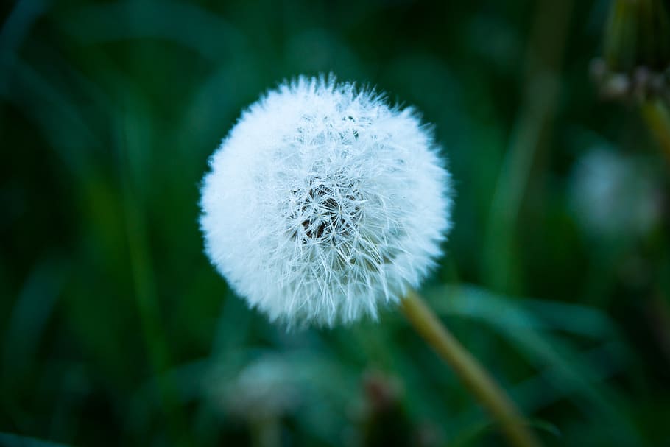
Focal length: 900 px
Prompt: What distance is the dandelion seed at column 324, row 202 from the camera at?
Options: 22.8 centimeters | 16.2 centimeters
Response: 16.2 centimeters

Prompt: From the viewpoint of this shot, is the spot at pixel column 278, row 108 under 10 centimeters away?
Options: Yes | No
Response: No

Prompt: Work out how far the spot at pixel column 630, row 51 is from the camera's viewpoint.
Options: 12.6 centimeters | 8.7 centimeters | 26.0 centimeters | 18.1 centimeters
Response: 18.1 centimeters

Prompt: How far away from the viewer does the spot at pixel column 283, row 160 sit?
Options: 8.8 centimeters | 53.0 centimeters | 16.1 centimeters | 29.2 centimeters
Response: 16.1 centimeters

Prompt: Can you measure the dandelion seed at column 324, row 202 to the spot at pixel column 380, row 170?
Response: 1.2 centimeters

Prompt: From this vantage point, how far off is the spot at pixel column 380, row 170?
Options: 23.7 centimeters | 35.0 centimeters | 10.9 centimeters | 16.0 centimeters
Response: 16.0 centimeters

Prompt: The spot at pixel column 278, row 108 and the spot at pixel column 630, row 51: distance?
Options: 29.1 centimeters | 7.2 centimeters | 14.5 centimeters | 58.4 centimeters
Response: 7.2 centimeters

